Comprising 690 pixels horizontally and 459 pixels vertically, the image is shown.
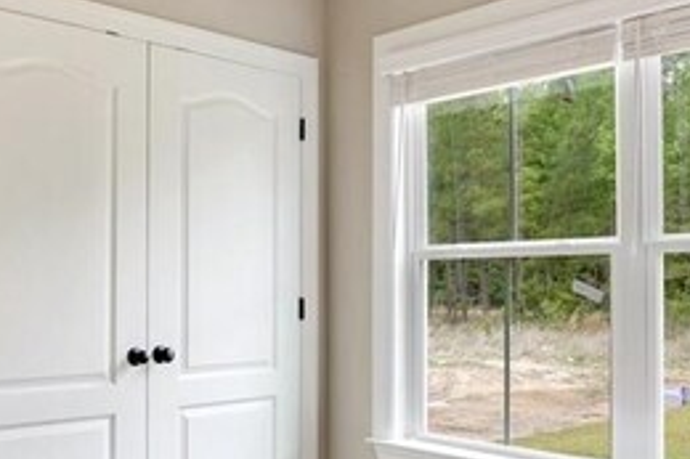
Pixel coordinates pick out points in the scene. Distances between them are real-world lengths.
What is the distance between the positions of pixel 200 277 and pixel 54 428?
2.65 feet

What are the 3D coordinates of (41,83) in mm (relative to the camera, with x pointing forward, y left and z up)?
(2688, 1017, 485)

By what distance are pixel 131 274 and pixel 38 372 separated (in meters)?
0.49

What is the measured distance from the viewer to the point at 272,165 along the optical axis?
11.3ft

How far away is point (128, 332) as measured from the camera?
2.90m

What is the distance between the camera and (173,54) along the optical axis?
122 inches

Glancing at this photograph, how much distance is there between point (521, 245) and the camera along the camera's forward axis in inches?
122

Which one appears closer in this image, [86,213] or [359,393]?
[86,213]

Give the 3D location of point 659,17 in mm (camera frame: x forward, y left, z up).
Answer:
(2780, -953, 648)

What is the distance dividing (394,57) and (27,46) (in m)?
1.44

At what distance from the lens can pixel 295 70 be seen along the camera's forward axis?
140 inches

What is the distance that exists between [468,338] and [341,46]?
1360 millimetres

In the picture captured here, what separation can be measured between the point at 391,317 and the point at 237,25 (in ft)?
4.36

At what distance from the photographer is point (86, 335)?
278cm

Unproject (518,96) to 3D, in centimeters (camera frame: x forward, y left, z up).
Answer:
(318, -61, 48)

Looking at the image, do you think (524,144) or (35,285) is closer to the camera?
(35,285)

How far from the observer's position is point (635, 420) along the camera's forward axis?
278 centimetres

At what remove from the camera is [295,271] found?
354cm

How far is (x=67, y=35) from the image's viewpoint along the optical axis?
109 inches

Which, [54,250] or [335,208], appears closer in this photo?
[54,250]

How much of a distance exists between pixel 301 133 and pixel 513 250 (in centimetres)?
104
